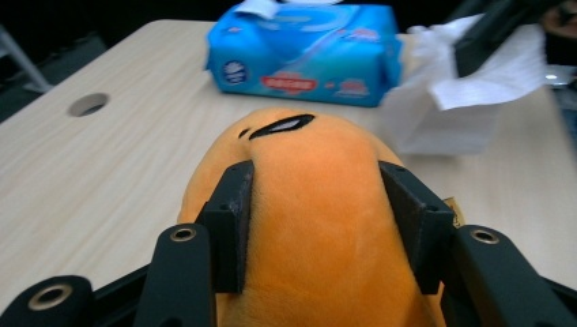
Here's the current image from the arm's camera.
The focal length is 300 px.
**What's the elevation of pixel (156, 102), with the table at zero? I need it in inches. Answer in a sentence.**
Pixel (156, 102) is 0.0 in above the table.

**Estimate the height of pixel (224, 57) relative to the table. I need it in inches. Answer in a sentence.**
Pixel (224, 57) is 1.9 in above the table.

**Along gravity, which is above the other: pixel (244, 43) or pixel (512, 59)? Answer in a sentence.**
The one that's higher is pixel (512, 59).

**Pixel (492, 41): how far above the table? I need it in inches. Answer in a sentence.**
Pixel (492, 41) is 4.7 in above the table.

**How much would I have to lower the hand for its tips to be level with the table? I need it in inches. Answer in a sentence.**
The tool tip's height over the table is 4.7 in.

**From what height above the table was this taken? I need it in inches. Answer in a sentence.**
The lens's height over the table is 8.0 in.

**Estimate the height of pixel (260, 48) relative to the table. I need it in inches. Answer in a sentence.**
Pixel (260, 48) is 2.3 in above the table.

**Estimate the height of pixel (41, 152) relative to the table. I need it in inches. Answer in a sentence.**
Measured up from the table, pixel (41, 152) is at 0.0 in.

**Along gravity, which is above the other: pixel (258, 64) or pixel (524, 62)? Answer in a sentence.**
The one that's higher is pixel (524, 62).

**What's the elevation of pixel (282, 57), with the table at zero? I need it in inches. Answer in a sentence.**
Pixel (282, 57) is 2.1 in above the table.

